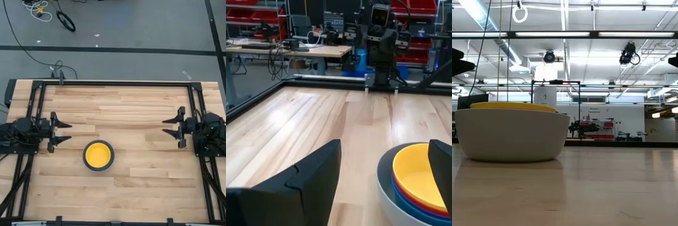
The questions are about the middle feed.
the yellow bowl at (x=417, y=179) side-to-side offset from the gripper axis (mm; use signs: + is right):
58
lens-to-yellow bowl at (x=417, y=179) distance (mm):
284
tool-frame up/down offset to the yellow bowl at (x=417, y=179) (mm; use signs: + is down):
126
